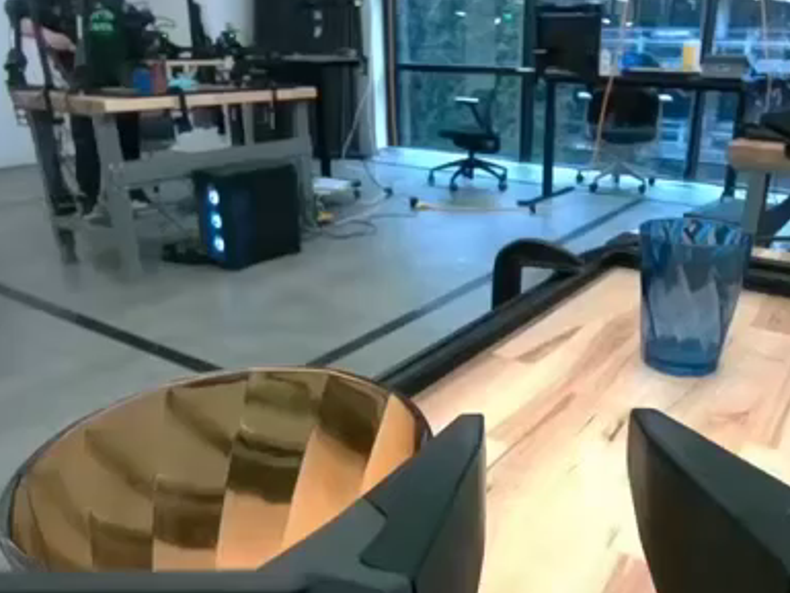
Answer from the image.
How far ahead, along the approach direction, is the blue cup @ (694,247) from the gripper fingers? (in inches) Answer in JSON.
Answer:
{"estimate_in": 15.4}
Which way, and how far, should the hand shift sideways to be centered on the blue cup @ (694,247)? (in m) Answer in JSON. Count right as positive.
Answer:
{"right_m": 0.139}
